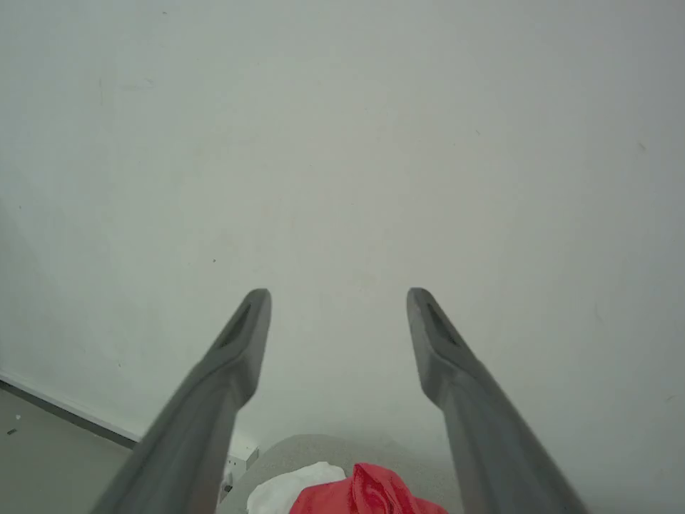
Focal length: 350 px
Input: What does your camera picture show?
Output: Two grey gripper fingers are in front of a plain pale wall, with red and white crumpled fabric-like items on a grey surface at the bottom.
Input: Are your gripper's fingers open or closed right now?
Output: Open
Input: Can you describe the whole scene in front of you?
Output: Most of the view is a plain, pale wall with a few small marks on it. Two grey gripper fingers reach up from the bottom, and between them are a red and a white crumpled item that look like cloth, on a rounded grey surface. A strip of grey floor shows at the lower left.
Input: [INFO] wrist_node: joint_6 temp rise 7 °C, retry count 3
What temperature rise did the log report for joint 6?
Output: 7 °C
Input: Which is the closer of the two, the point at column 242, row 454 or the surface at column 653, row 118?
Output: The surface at column 653, row 118 is closest.
